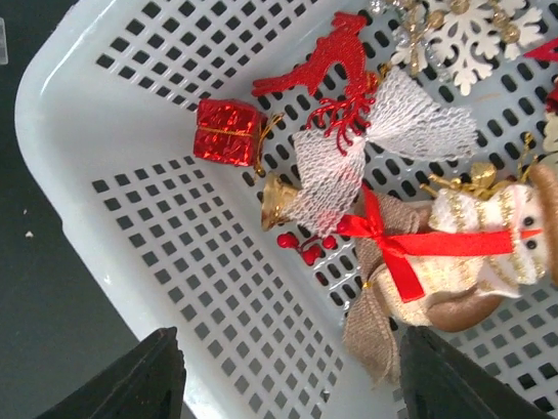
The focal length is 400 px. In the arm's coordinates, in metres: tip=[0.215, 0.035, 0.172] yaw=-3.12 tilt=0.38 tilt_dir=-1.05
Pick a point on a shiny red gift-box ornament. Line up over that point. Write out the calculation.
Shiny red gift-box ornament: at (225, 132)
Going straight down, the gripper lands at: (338, 234)
Offset right in the image ≈ -0.060 m
Offset up in the image ≈ 0.060 m
Image right, in the arm's axes = (cos(yaw), sin(yaw)) = (cos(-3.12), sin(-3.12)) = (-1.000, -0.022)
Image up, in the arm's axes = (-sin(yaw), cos(yaw)) = (0.022, -1.000)
Move = offset right × image right + offset up × image up = -0.060 × (-1.000, -0.022) + 0.060 × (0.022, -1.000) = (0.061, -0.059) m
Goal = tip + move = (0.215, 0.035) + (0.061, -0.059) = (0.276, -0.024) m
Length of the move = √(0.061² + (-0.059)²) = 0.085 m
Already lined up (within 0.02 m)? 0.085 ≥ 0.02, so no
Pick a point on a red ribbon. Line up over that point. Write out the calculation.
Red ribbon: at (469, 253)
Going straight down, the gripper lands at: (338, 234)
Offset right in the image ≈ 0.069 m
Offset up in the image ≈ -0.003 m
Image right, in the arm's axes = (cos(yaw), sin(yaw)) = (cos(-3.12), sin(-3.12)) = (-1.000, -0.022)
Image up, in the arm's axes = (-sin(yaw), cos(yaw)) = (0.022, -1.000)
Move = offset right × image right + offset up × image up = 0.069 × (-1.000, -0.022) + (-0.003) × (0.022, -1.000) = (-0.069, 0.001) m
Goal = tip + move = (0.215, 0.035) + (-0.069, 0.001) = (0.146, 0.036) m
Length of the move = √((-0.069)² + 0.001²) = 0.069 m
Already lined up (within 0.02 m)? 0.069 ≥ 0.02, so no
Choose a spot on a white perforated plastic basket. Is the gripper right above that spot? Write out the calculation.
White perforated plastic basket: at (90, 176)
Going straight down, the gripper lands at: (338, 234)
Offset right in the image ≈ -0.107 m
Offset up in the image ≈ 0.038 m
Image right, in the arm's axes = (cos(yaw), sin(yaw)) = (cos(-3.12), sin(-3.12)) = (-1.000, -0.022)
Image up, in the arm's axes = (-sin(yaw), cos(yaw)) = (0.022, -1.000)
Move = offset right × image right + offset up × image up = -0.107 × (-1.000, -0.022) + 0.038 × (0.022, -1.000) = (0.108, -0.036) m
Goal = tip + move = (0.215, 0.035) + (0.108, -0.036) = (0.323, -0.001) m
Length of the move = √(0.108² + (-0.036)²) = 0.114 m
Lined up (within 0.02 m)? 0.114 ≥ 0.02, so no
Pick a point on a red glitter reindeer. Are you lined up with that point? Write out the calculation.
Red glitter reindeer: at (315, 63)
Going straight down, the gripper lands at: (338, 234)
Offset right in the image ≈ -0.013 m
Offset up in the image ≈ 0.100 m
Image right, in the arm's axes = (cos(yaw), sin(yaw)) = (cos(-3.12), sin(-3.12)) = (-1.000, -0.022)
Image up, in the arm's axes = (-sin(yaw), cos(yaw)) = (0.022, -1.000)
Move = offset right × image right + offset up × image up = -0.013 × (-1.000, -0.022) + 0.100 × (0.022, -1.000) = (0.015, -0.100) m
Goal = tip + move = (0.215, 0.035) + (0.015, -0.100) = (0.230, -0.065) m
Length of the move = √(0.015² + (-0.100)²) = 0.101 m
Lined up (within 0.02 m)? 0.101 ≥ 0.02, so no
